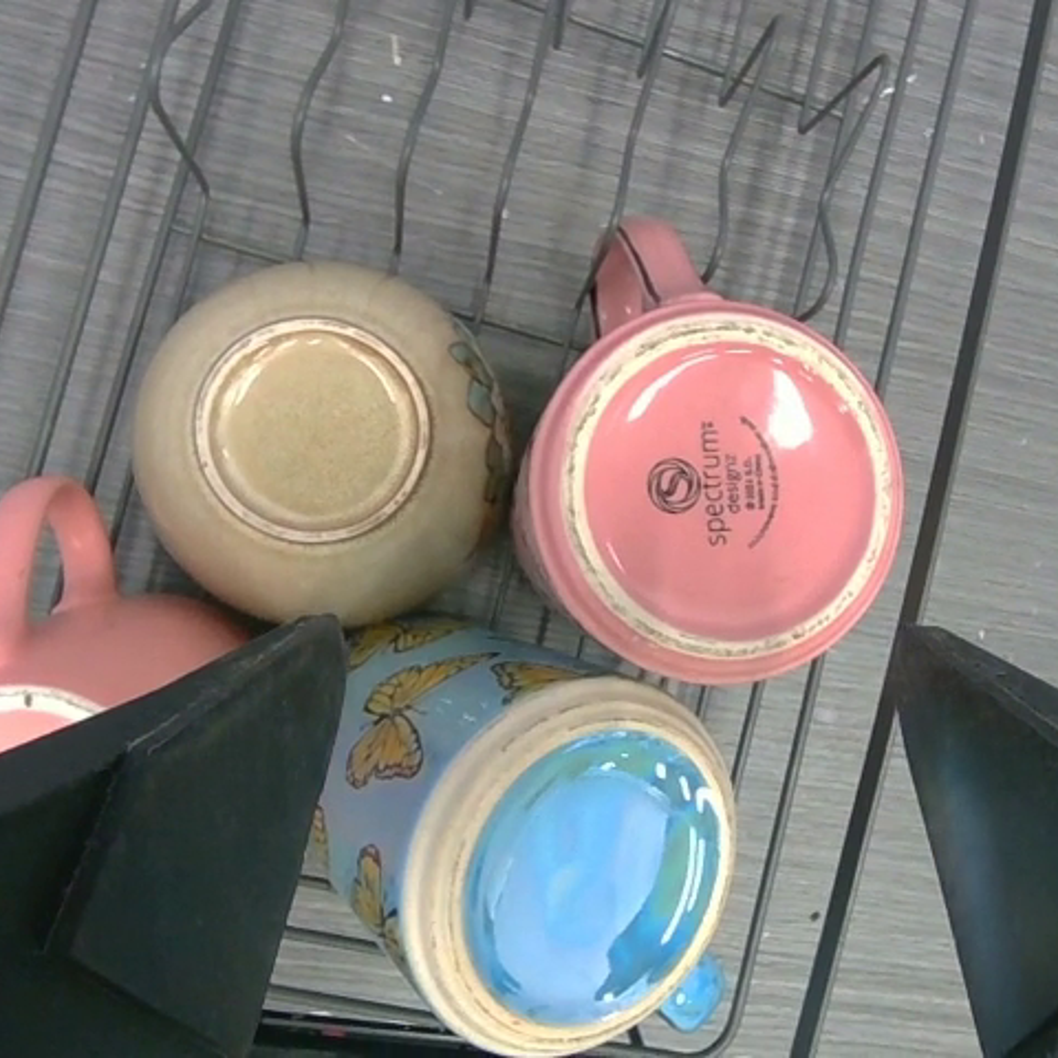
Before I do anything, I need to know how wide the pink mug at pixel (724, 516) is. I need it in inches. Approximately 3.4 inches.
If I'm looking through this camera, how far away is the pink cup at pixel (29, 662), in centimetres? Somewhere near 19.8 centimetres.
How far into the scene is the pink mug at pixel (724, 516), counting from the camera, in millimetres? Roughly 211 millimetres.
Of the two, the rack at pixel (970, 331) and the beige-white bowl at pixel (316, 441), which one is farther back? The more distant is the rack.
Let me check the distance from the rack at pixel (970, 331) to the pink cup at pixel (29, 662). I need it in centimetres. About 33.0 centimetres apart.
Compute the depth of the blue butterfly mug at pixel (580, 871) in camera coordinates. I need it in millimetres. Estimated at 200 millimetres.
